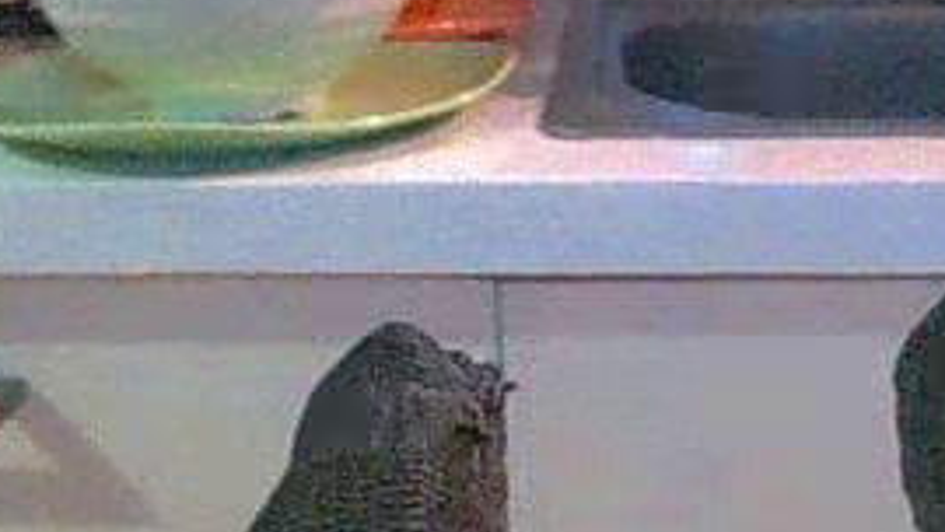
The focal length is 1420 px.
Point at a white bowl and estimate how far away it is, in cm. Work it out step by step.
Location: (246, 36)
Edges: (54, 26), (386, 26)
Size in the image = 386 - 54 = 332 px
Actual size ≈ 12.2 cm
Depth = focal length · actual size / size in the image = 1420 · 12.2 / 332 = 52.2 cm
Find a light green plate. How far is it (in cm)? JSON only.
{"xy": [50, 103], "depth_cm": 54.3}
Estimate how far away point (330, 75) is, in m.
0.539
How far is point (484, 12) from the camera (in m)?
0.765
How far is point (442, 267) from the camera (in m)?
0.493
